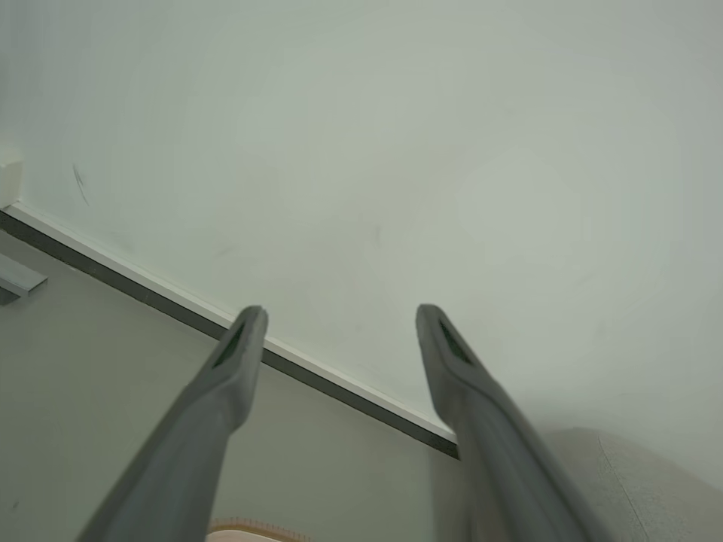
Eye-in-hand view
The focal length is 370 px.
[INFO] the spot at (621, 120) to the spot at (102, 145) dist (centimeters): 74.7
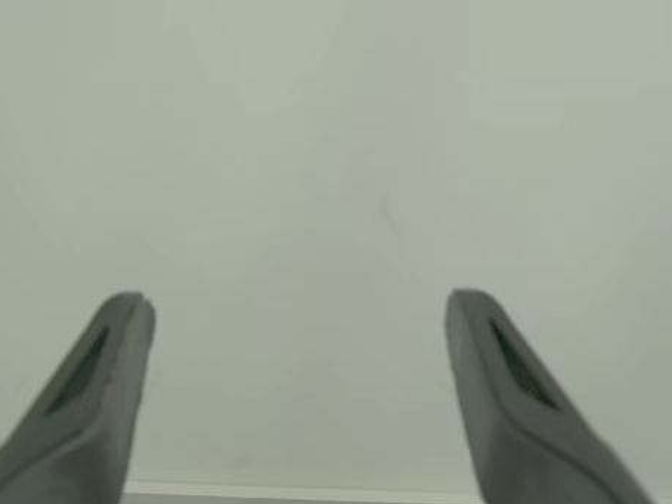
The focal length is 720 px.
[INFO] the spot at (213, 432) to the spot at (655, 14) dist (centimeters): 51.1
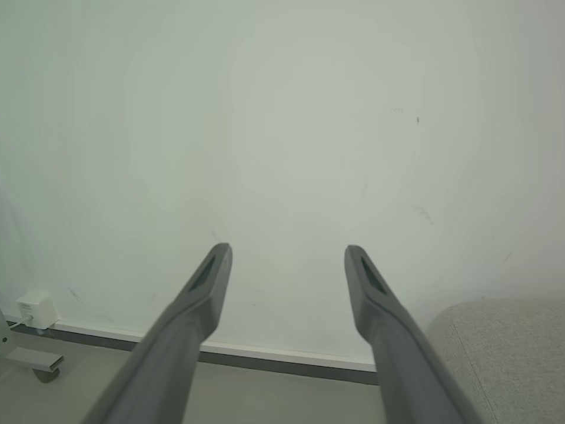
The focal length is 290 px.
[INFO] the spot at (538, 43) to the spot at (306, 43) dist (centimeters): 34.8
